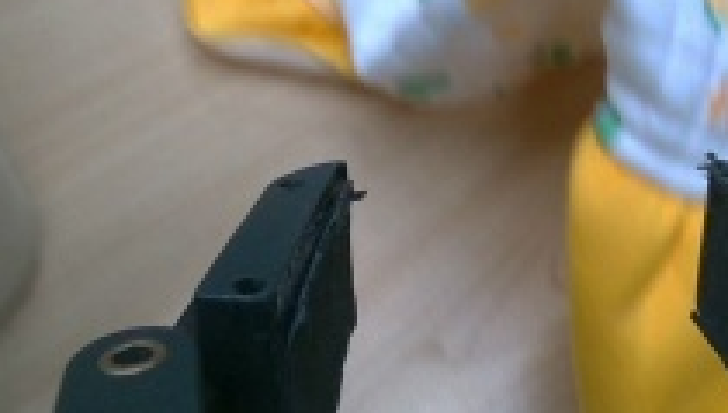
Point x=608, y=234 is it farther from camera than point x=98, y=189? Reply YES or NO. NO
Determine whether point x=119, y=22 is located at a distance greater than 10 centimetres from the camera. Reply YES or NO. YES
How far is point x=98, y=189 away from point x=480, y=196 in centimetres? 10.3 centimetres
How far would I have to move to get from point x=5, y=386 to point x=376, y=137 in a straight line in centimetres? 11.0 centimetres
Point x=5, y=386: less than 40 centimetres from camera? Reply YES or NO. YES
How far does point x=251, y=1 lie from the point of view of this shot in centimetres? 23.6 centimetres
